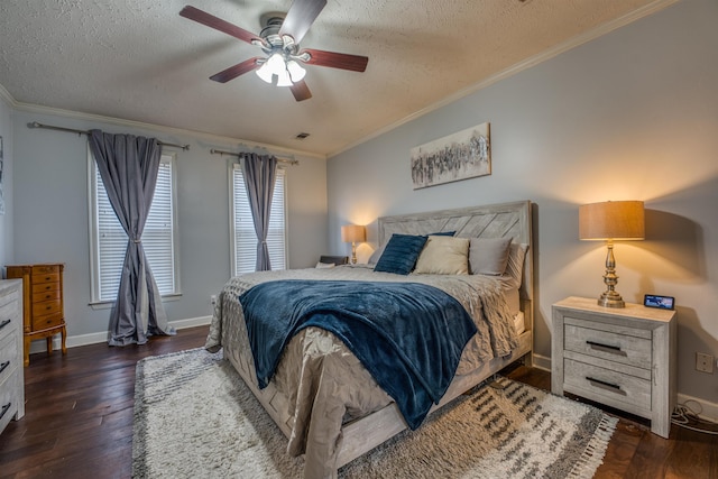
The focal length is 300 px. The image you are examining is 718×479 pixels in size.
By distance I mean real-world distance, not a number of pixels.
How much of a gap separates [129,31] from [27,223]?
99.1 inches

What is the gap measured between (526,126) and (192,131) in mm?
4028

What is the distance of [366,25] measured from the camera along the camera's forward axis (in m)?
2.15

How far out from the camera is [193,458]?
1.52 metres

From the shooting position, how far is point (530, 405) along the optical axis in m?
1.95

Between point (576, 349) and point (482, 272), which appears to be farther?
point (482, 272)

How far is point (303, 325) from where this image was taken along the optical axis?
139 centimetres

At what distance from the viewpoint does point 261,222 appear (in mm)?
4543

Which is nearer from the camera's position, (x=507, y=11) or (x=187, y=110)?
(x=507, y=11)

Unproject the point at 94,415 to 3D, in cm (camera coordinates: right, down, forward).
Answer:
(-173, 115, 196)

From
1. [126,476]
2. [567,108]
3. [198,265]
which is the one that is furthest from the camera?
[198,265]

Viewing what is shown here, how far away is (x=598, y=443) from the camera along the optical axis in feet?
5.18

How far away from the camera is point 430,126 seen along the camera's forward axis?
3502 millimetres

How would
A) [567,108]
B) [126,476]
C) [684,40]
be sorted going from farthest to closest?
[567,108], [684,40], [126,476]

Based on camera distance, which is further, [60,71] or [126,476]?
[60,71]

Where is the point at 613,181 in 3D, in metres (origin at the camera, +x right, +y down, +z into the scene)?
(1.85, -0.43, 2.18)

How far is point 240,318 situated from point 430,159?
259 centimetres

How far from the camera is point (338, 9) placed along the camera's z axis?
2.00 m

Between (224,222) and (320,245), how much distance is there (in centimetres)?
161

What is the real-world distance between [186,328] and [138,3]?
3.48m

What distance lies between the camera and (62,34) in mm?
2133

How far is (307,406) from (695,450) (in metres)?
1.99

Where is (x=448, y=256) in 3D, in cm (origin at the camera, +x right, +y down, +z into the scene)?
(81, 15, 271)
